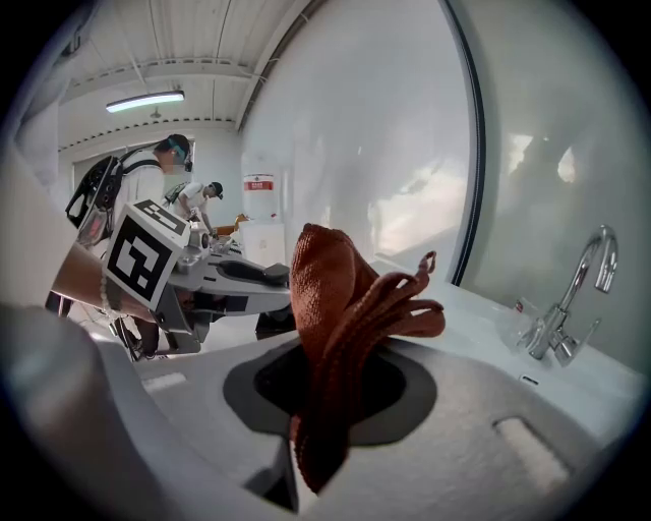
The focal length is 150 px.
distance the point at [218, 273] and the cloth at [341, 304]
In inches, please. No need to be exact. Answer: That's roughly 5 in.
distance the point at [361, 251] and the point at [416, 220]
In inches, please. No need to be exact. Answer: That's roughly 9 in.
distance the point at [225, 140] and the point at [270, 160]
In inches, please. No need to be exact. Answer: That's roughly 122 in.
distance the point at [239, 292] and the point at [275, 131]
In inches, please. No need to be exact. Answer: That's roughly 61 in.
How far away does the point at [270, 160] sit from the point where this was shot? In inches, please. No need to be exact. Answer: I'd say 37 in.
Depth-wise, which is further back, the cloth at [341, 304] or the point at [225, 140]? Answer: Probably the point at [225, 140].
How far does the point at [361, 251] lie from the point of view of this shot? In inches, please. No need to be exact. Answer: Roughly 22 in from the viewpoint.
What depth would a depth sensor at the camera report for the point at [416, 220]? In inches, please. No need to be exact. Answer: It's roughly 15 in from the lens.
